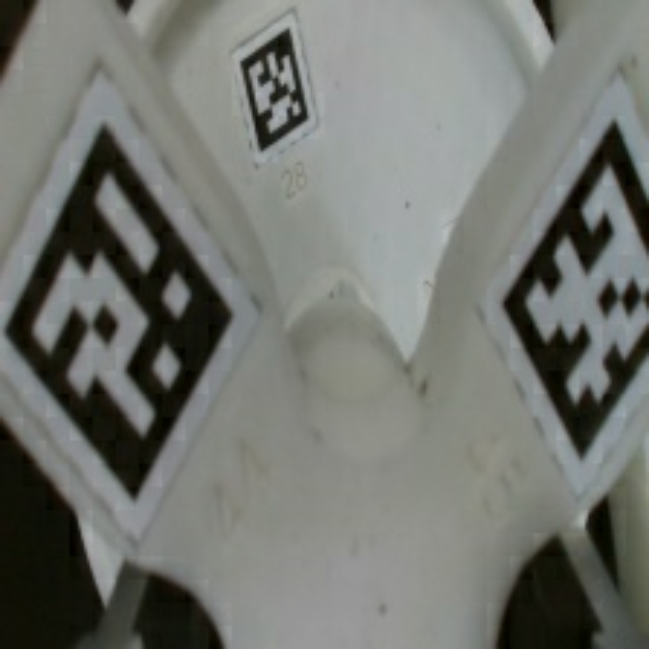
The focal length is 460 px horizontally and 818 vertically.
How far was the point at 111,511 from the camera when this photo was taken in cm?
6.2

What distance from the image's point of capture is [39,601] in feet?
0.631

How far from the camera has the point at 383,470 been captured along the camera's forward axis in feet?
0.222

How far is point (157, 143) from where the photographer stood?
0.054m

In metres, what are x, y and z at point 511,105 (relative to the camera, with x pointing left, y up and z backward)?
(-0.069, 0.045, -0.173)

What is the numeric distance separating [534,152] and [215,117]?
0.444ft

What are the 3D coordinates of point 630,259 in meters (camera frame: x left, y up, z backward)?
(-0.041, 0.005, -0.063)

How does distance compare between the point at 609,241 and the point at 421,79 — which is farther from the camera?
the point at 421,79

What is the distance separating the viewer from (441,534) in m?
0.070

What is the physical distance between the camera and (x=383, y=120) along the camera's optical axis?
6.82 inches

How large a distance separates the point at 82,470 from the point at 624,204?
74mm

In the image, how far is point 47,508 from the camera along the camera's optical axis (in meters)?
0.189

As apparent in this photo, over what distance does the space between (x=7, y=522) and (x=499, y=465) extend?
20.3cm

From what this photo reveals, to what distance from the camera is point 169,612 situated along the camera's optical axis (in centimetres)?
6.7

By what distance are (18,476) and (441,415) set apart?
0.191 meters

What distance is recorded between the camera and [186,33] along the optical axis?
0.554 ft

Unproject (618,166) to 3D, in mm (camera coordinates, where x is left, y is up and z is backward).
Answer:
(-38, 11, -60)

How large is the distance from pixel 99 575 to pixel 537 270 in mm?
171

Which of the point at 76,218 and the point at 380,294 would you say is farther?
the point at 380,294

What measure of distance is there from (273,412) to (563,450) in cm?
4.2

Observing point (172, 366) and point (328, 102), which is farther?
point (328, 102)
